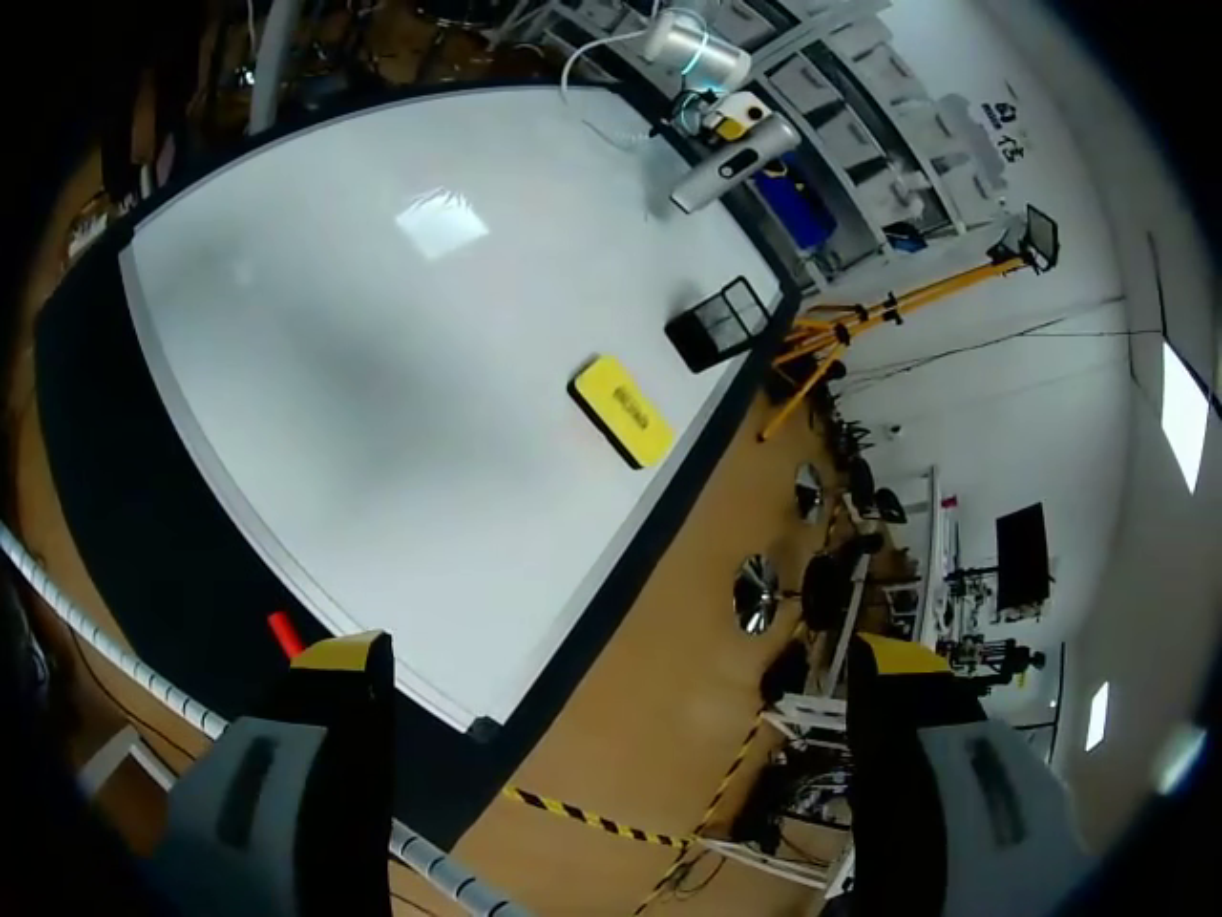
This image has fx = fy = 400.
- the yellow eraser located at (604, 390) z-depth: 36.1 cm
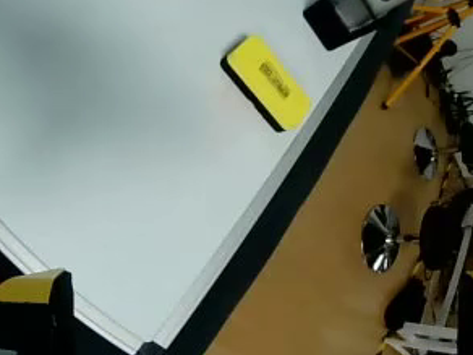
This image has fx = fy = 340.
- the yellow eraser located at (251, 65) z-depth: 36.2 cm
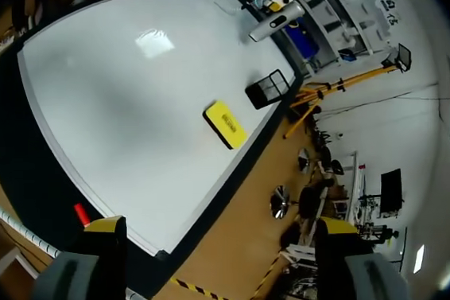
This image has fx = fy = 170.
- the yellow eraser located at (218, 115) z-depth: 35.7 cm
